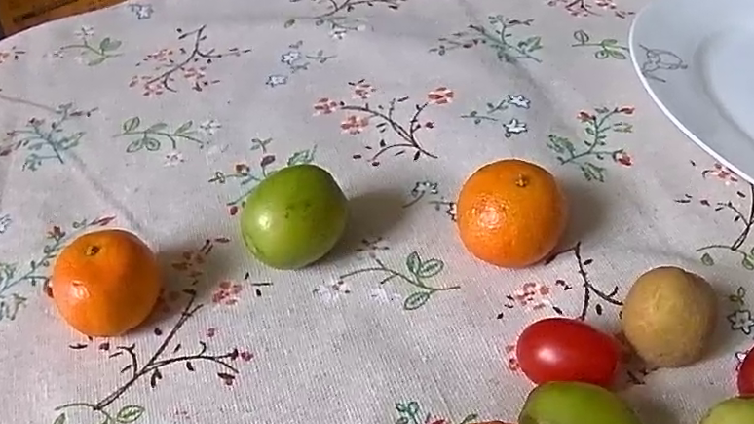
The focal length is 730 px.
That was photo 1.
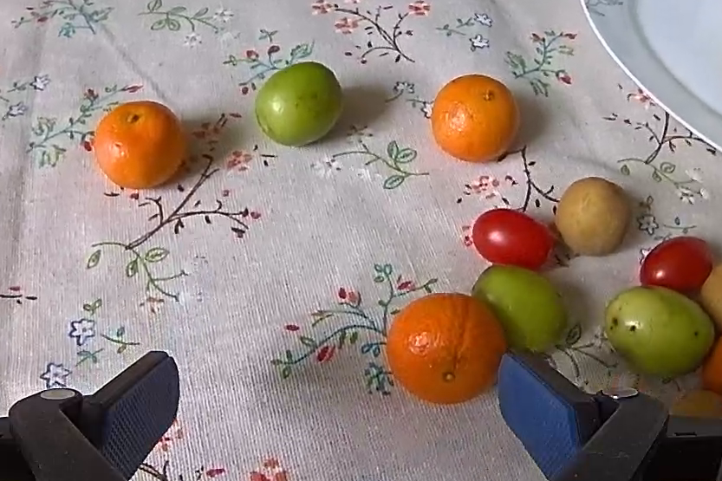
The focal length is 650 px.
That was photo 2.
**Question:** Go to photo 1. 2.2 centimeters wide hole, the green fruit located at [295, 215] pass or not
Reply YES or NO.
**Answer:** NO.

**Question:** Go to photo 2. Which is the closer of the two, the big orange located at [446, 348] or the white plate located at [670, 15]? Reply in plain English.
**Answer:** The big orange is in front.

